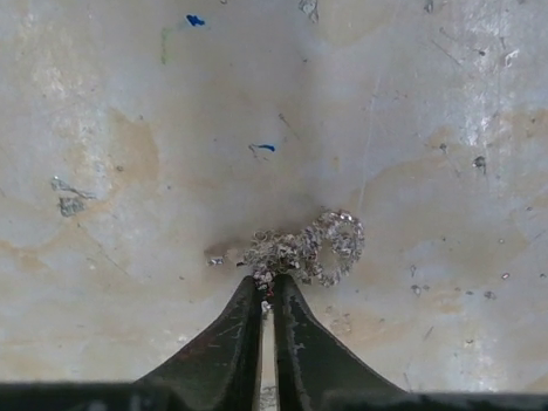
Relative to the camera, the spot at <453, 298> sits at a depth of 0.146 meters.
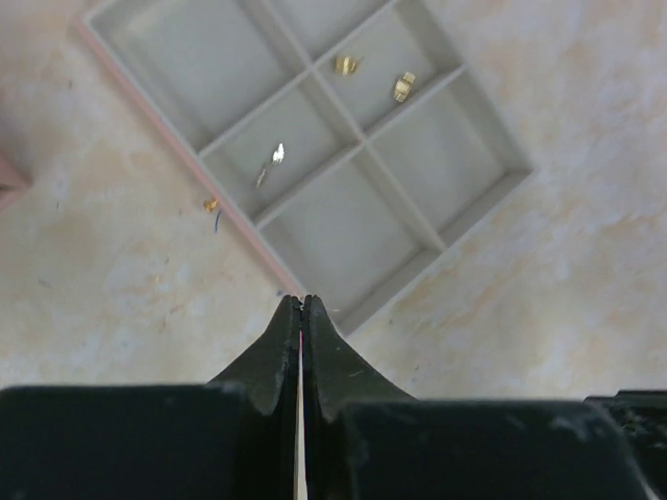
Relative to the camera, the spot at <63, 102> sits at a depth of 0.235 meters.
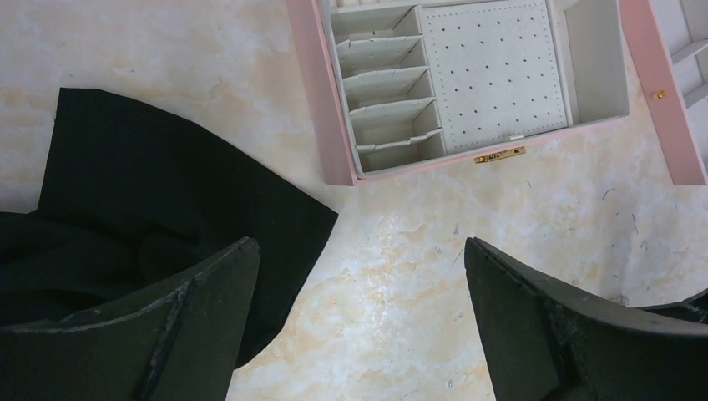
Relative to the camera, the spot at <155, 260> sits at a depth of 0.219 meters.
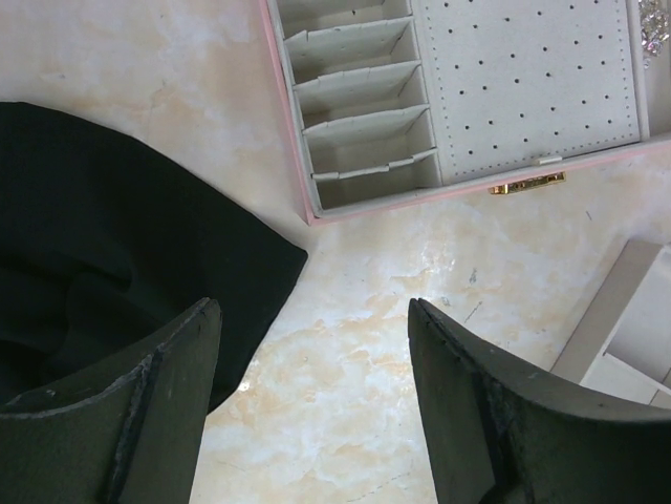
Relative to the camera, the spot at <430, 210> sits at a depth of 0.301 meters.
